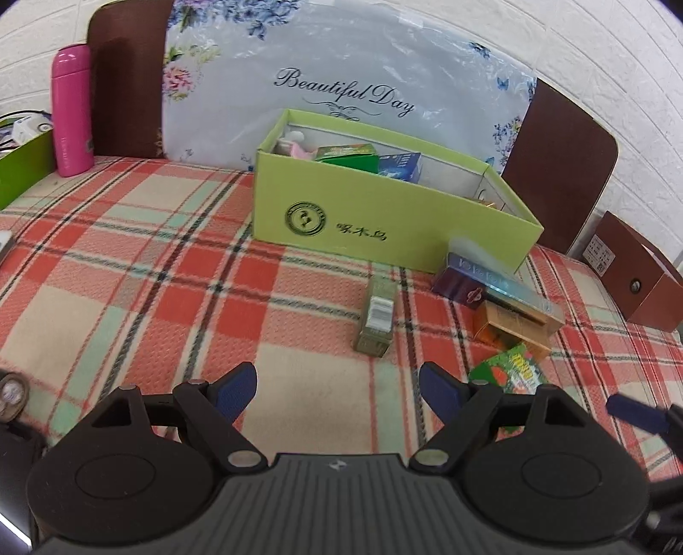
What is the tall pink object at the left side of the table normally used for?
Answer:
Holding drinks
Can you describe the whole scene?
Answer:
A table covered with a red, white and green plaid cloth stands by a white brick-patterned wall, with dark chair backs behind it. A light green open box holding smaller packages sits toward the back, and a few small boxes lie in front of it and to its right. A pink bottle stands on the left, a brown box sits on the right, and black gripper parts fill the bottom of the view.
i need the depth for the plaid tablecloth seen at 150,273
I need it in centimeters.
Answer:
Somewhere near 22.8 cm.
which is nearer, the surface at 377,334 or the surface at 112,215
Answer:
The nearer one is the surface at 377,334.
Out of the surface at 539,111 and the surface at 284,410, which is closer in?
Answer:
The surface at 284,410 is closest.
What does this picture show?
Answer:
A black gripper reaches over a table with a checked cloth, where several small boxes lie in front of a larger green box.
